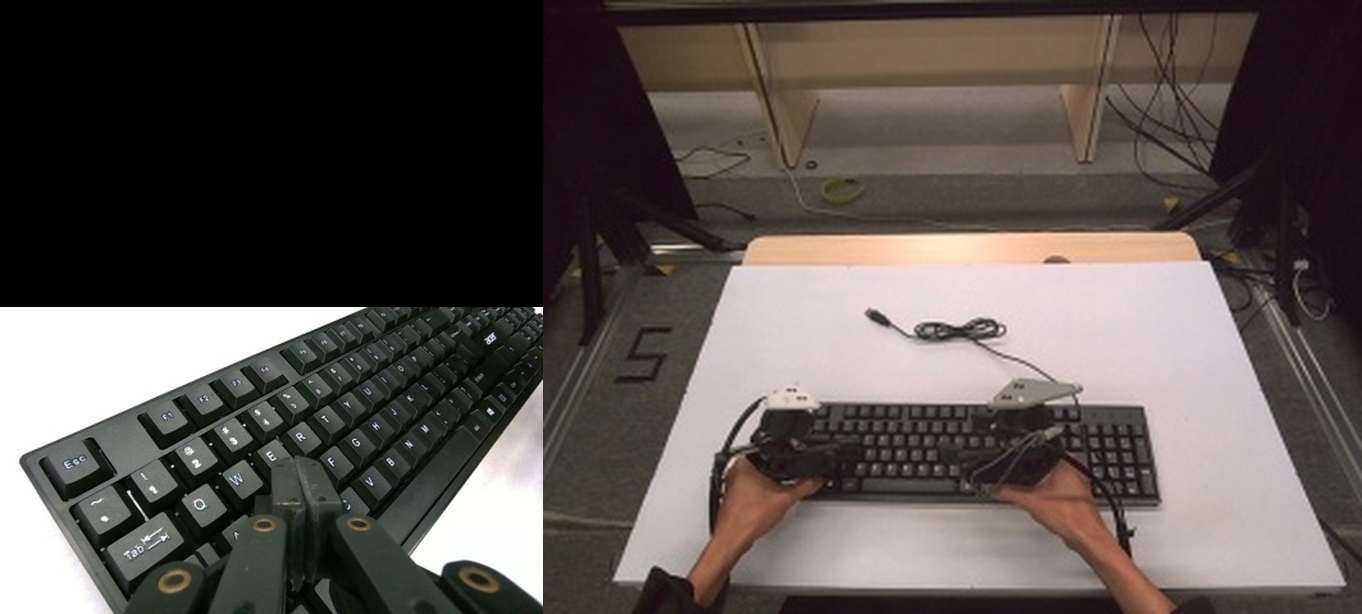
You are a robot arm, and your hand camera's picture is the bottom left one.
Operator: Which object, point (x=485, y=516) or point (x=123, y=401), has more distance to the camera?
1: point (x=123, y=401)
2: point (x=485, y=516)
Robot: 2
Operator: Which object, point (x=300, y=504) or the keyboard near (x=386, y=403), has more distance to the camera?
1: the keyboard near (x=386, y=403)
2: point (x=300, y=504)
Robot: 1
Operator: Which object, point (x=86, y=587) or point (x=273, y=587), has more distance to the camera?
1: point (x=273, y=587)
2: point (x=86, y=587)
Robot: 2
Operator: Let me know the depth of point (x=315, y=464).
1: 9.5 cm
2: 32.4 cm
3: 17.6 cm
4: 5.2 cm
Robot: 1
